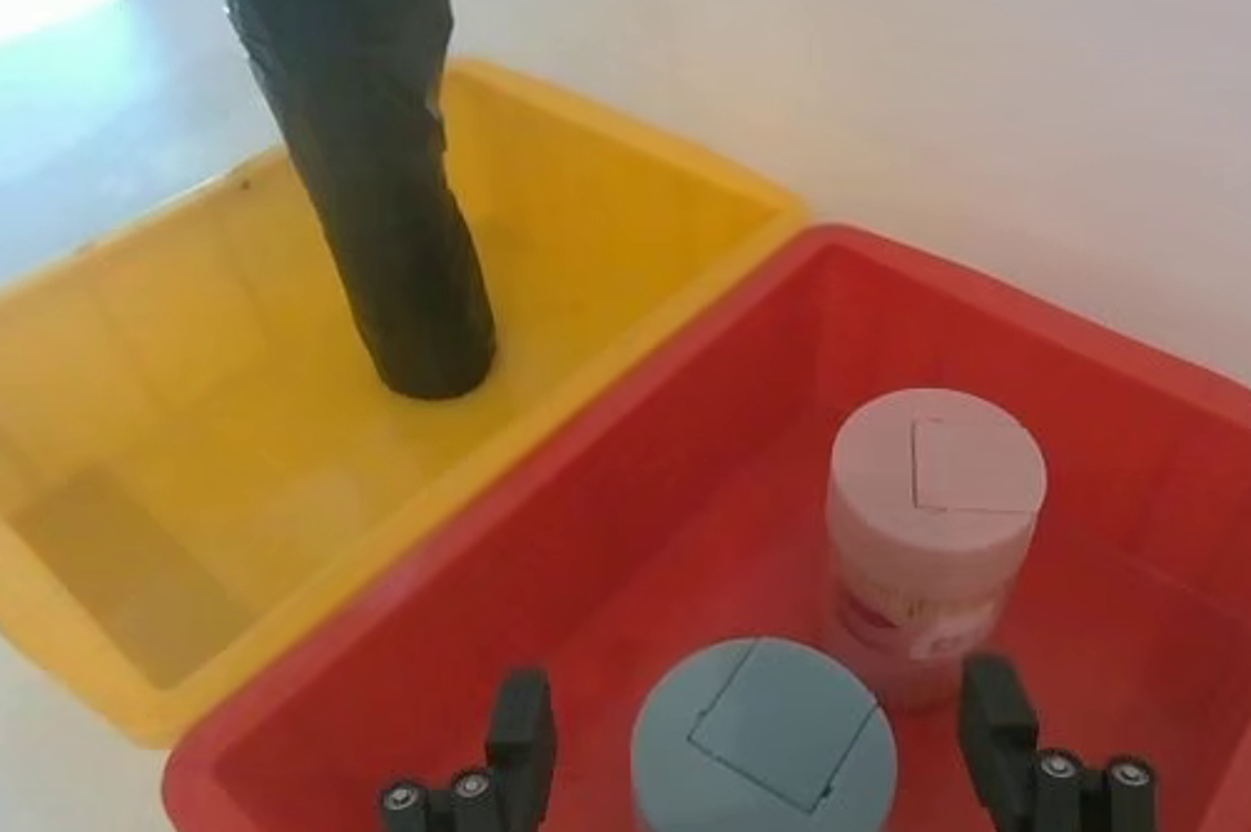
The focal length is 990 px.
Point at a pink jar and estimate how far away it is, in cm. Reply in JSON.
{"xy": [940, 477], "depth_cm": 21.8}
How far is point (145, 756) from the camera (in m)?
0.272
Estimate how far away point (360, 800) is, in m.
0.232
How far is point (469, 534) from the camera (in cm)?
23.3
